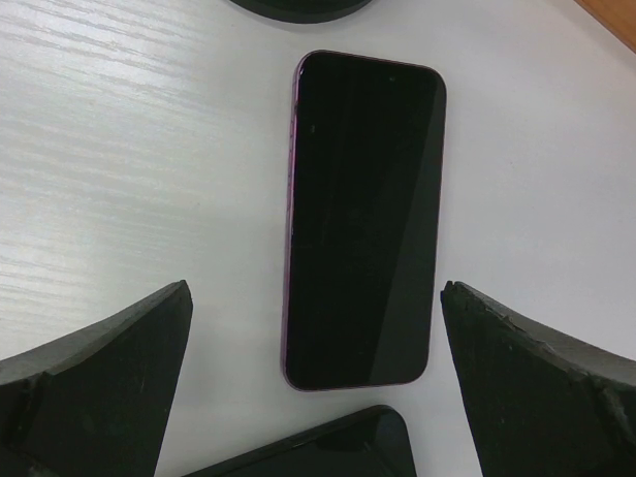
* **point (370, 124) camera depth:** 20 centimetres
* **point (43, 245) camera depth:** 17 centimetres
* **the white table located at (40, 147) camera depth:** 17 centimetres
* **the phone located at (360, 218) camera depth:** 20 centimetres
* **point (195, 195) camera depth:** 18 centimetres
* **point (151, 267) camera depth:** 18 centimetres
